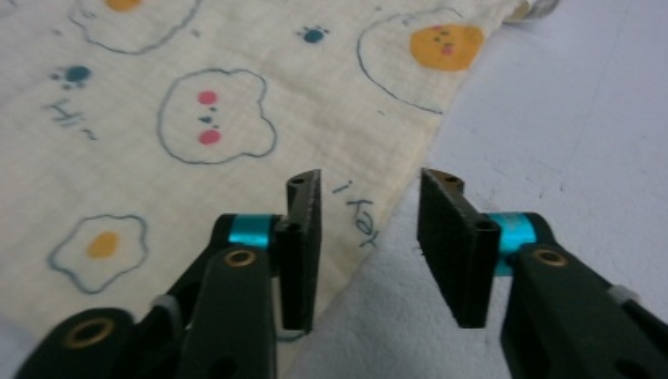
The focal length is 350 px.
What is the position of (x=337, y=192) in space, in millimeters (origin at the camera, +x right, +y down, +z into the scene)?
(1, 1, 135)

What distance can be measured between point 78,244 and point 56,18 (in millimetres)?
138

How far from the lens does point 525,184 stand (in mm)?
142

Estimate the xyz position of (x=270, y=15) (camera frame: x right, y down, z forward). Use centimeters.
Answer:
(-3.5, -9.5, 19.2)

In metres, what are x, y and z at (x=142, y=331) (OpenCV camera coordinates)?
(-0.031, 0.023, 0.056)

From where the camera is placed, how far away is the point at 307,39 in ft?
0.60

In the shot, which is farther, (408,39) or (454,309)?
(408,39)

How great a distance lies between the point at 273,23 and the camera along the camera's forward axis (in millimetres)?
189

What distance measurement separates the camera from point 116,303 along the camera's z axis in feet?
0.35

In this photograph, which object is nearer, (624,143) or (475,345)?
(475,345)

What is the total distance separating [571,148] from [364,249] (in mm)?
105

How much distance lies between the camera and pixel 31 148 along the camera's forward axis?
0.14 metres

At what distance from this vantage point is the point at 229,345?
4.8cm

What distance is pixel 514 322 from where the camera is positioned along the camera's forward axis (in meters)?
0.07

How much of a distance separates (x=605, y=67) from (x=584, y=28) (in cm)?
3.3

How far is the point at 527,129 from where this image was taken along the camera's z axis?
15.8 cm

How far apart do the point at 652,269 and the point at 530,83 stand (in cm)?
9.6

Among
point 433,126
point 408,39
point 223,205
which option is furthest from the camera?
point 408,39

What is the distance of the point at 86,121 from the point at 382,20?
6.06 inches

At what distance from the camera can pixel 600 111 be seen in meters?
0.17

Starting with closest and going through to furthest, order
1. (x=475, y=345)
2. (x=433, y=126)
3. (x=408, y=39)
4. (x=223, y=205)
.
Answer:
(x=475, y=345), (x=223, y=205), (x=433, y=126), (x=408, y=39)

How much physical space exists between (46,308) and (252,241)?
82mm

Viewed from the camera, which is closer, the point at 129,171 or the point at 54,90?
the point at 129,171
